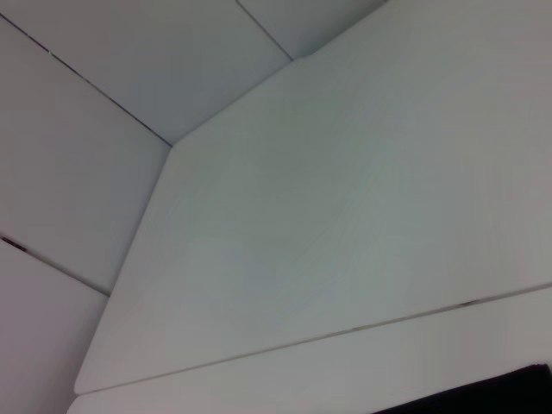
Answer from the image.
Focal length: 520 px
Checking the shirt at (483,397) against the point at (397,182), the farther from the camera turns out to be the point at (397,182).
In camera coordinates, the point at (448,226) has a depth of 48.8 cm.
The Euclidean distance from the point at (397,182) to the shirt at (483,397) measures 26.0 cm.
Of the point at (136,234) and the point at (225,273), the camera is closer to the point at (225,273).
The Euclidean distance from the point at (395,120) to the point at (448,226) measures 20.2 cm.
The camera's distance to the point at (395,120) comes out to 64.6 cm.
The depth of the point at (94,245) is 102.6 cm.
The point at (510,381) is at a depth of 36.7 cm.
